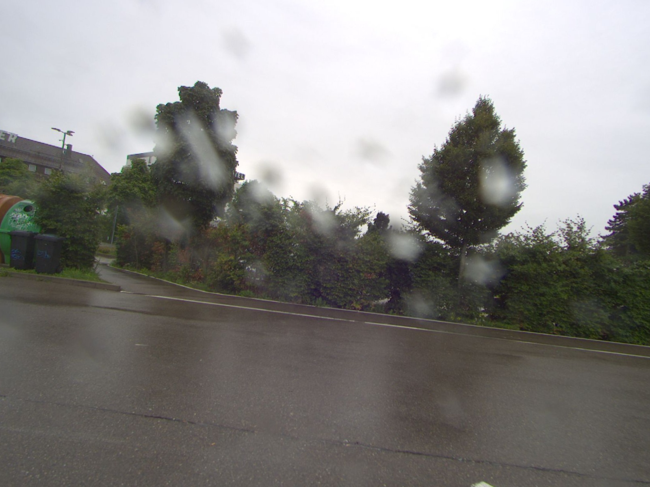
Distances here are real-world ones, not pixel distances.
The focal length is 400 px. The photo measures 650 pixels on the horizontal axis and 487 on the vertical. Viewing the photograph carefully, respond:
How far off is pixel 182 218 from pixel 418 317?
9.17m

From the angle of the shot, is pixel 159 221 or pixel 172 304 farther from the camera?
pixel 159 221

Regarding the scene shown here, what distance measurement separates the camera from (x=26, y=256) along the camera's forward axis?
971cm

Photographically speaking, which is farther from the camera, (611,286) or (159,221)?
(159,221)

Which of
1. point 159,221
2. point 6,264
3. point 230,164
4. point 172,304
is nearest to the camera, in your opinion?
point 172,304

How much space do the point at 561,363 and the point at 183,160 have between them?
39.9 ft

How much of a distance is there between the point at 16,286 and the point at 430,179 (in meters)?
10.3

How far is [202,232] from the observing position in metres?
15.4

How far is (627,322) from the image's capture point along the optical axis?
1266cm

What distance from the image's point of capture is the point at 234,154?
15.1m

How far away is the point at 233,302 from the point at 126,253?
8805 millimetres

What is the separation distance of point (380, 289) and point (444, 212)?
2.81m

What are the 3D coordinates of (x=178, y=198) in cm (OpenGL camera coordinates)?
(-502, 148, -1395)

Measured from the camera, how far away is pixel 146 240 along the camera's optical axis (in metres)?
17.3

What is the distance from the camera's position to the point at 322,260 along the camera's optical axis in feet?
36.9

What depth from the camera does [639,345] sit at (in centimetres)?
1121

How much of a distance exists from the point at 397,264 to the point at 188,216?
7769 mm

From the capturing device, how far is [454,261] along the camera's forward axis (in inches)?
462

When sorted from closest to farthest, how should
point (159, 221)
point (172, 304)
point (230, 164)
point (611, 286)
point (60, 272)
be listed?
point (172, 304) < point (60, 272) < point (611, 286) < point (230, 164) < point (159, 221)

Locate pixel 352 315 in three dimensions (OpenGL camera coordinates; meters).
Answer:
(0.76, -1.94, -11.06)

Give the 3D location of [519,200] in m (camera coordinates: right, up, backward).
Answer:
(5.93, 1.26, -12.12)

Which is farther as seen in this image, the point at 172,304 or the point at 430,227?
the point at 430,227

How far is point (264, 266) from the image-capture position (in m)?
11.3
